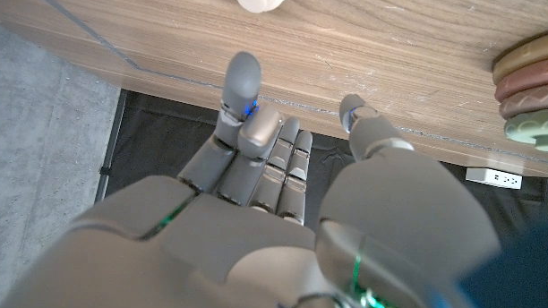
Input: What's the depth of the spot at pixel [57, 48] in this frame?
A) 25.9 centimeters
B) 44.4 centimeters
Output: B) 44.4 centimeters
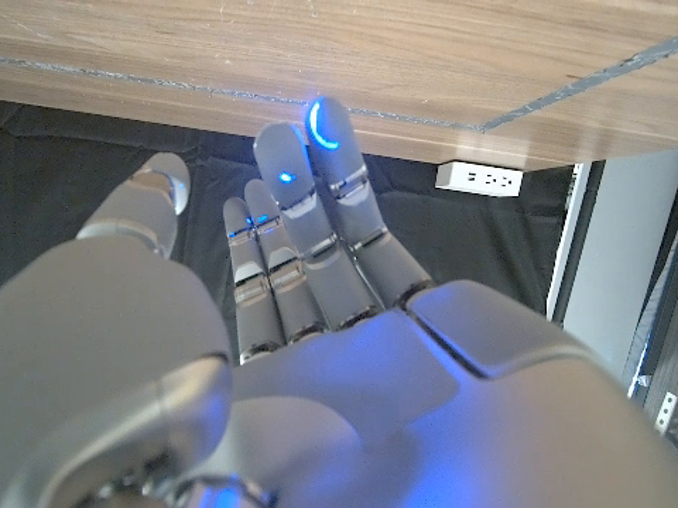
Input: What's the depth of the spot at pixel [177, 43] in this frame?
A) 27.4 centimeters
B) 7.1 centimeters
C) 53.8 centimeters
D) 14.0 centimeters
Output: A) 27.4 centimeters
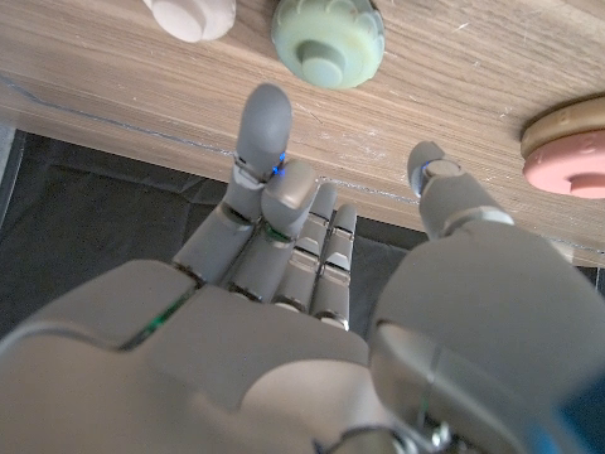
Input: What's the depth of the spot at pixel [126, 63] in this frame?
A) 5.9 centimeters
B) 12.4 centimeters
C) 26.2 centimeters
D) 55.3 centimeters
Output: C) 26.2 centimeters
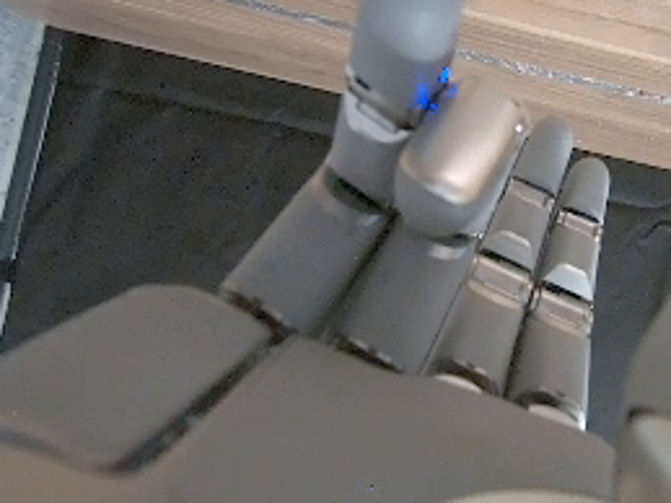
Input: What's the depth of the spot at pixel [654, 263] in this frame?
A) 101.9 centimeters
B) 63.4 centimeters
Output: B) 63.4 centimeters
